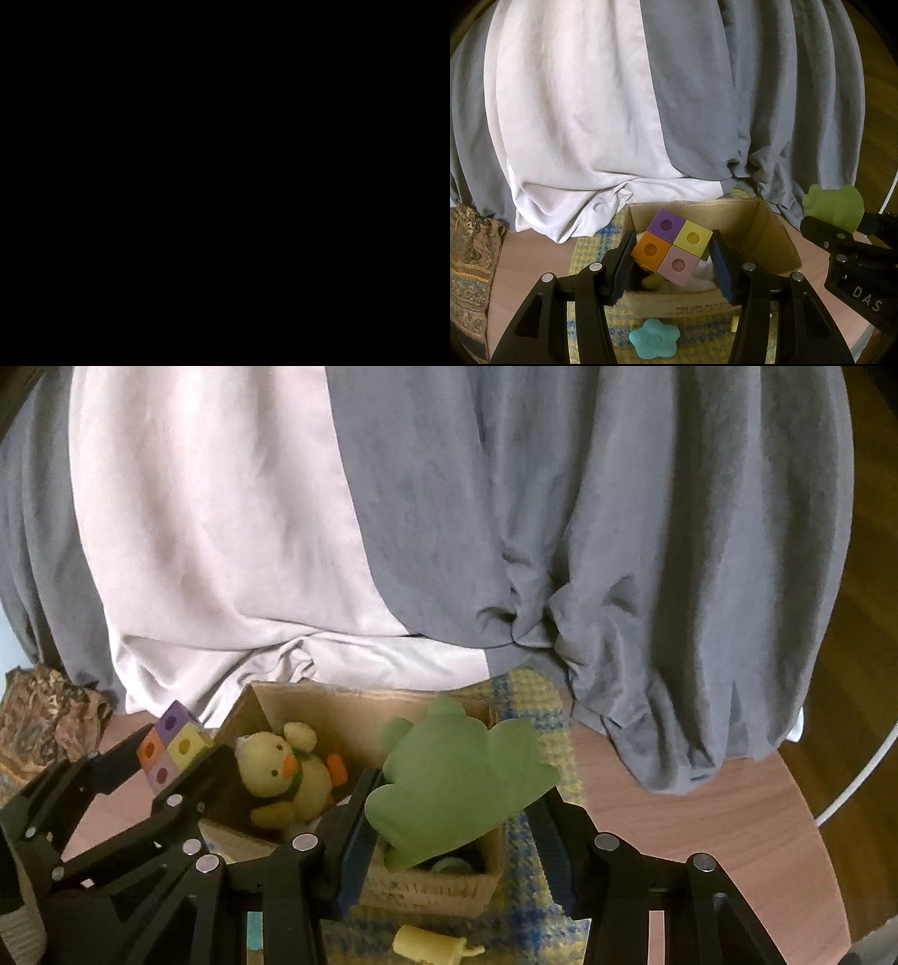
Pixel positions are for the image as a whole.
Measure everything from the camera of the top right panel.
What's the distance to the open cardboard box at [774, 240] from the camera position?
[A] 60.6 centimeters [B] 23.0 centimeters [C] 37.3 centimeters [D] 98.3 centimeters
B
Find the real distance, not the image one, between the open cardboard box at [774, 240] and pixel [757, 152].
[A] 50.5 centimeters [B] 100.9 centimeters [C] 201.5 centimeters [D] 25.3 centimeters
D
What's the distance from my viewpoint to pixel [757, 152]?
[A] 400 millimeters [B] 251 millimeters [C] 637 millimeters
A
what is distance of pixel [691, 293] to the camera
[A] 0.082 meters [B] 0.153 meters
B
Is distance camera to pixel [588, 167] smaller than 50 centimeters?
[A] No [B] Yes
B
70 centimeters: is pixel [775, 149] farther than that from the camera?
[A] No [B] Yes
A
